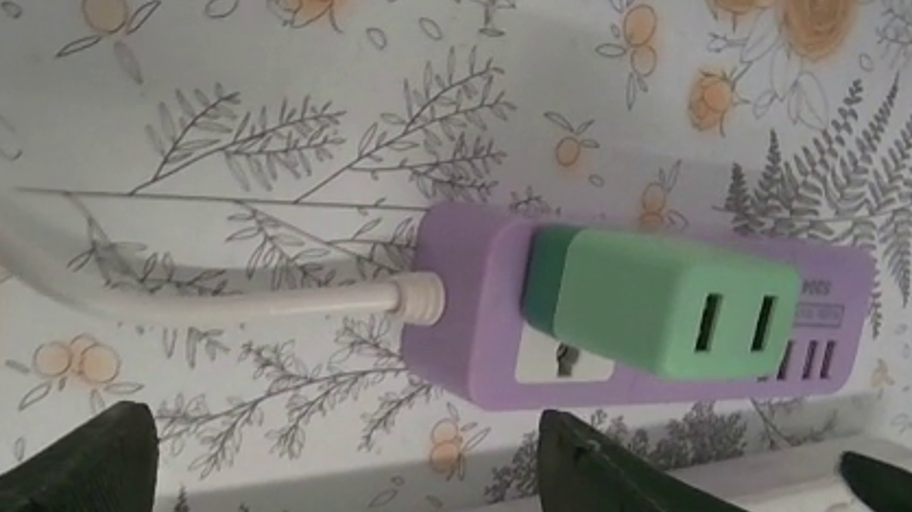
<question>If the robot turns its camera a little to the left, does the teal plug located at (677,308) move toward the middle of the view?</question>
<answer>no</answer>
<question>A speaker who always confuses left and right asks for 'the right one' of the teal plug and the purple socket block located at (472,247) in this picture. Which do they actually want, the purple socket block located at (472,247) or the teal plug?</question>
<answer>the purple socket block</answer>
